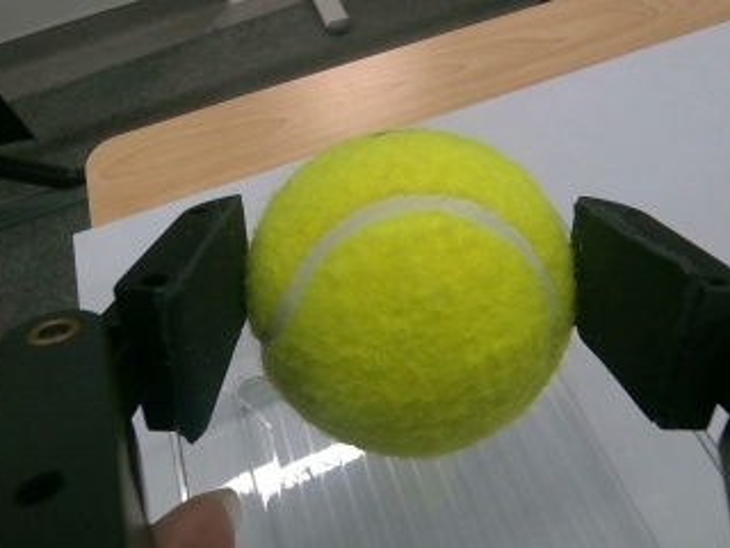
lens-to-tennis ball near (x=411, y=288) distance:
2.8 in
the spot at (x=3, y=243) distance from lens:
45.8 in
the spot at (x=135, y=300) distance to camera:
2.7 in
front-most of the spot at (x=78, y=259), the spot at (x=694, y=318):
the spot at (x=694, y=318)
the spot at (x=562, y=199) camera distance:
11.2 in
